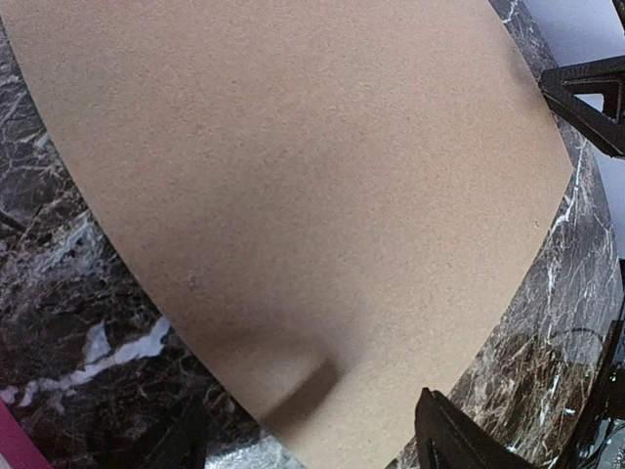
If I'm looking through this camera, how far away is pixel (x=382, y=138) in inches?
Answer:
Roughly 5.2 inches
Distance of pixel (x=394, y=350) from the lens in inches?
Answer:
Roughly 5.0 inches
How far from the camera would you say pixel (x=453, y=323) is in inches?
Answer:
Roughly 5.7 inches
